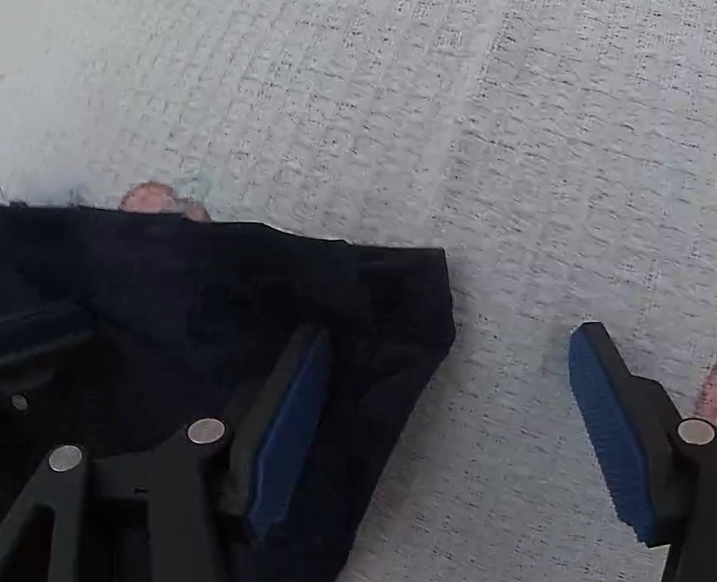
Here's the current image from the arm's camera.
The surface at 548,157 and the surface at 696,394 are 7.4 cm apart.
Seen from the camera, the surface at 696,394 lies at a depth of 10.6 cm.
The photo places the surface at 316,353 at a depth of 11.0 cm.
